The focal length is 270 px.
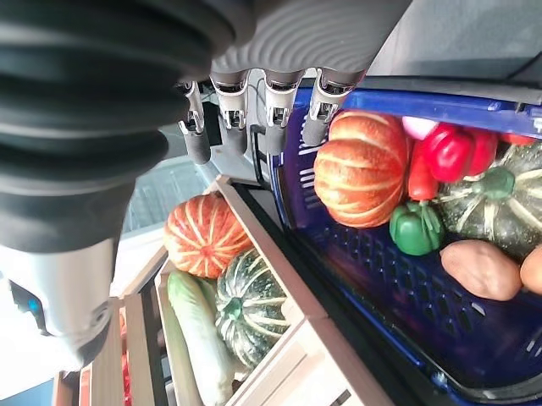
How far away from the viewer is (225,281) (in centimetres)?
56.0

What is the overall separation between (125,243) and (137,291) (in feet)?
0.66

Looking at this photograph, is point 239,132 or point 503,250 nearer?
point 239,132

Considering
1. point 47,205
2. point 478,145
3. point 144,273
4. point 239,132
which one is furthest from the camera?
point 144,273

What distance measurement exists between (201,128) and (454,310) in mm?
404

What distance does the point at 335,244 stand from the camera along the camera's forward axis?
52.2 centimetres

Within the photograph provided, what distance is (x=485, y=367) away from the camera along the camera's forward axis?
0.938 feet

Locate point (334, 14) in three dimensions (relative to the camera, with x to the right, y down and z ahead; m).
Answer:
(0.020, -0.053, 0.071)

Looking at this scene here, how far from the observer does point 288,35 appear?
0.253 feet

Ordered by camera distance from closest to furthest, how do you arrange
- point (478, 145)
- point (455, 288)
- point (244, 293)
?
point (478, 145) < point (455, 288) < point (244, 293)

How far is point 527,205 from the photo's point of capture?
339 mm

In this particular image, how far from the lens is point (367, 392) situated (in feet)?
1.05

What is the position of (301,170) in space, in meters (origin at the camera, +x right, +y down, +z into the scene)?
(0.087, -0.096, 0.553)

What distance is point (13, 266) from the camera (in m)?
0.06

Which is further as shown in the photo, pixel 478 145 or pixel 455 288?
pixel 455 288

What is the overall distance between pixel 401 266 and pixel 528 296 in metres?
0.15

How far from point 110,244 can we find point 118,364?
0.71m

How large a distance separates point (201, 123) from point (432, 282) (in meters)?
0.42

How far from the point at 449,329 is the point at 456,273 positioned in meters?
0.08

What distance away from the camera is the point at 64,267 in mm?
61

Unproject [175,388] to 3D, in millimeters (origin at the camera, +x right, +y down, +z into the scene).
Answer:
(-175, 360, 566)

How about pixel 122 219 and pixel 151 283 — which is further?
pixel 151 283

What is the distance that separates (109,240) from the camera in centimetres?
6.6
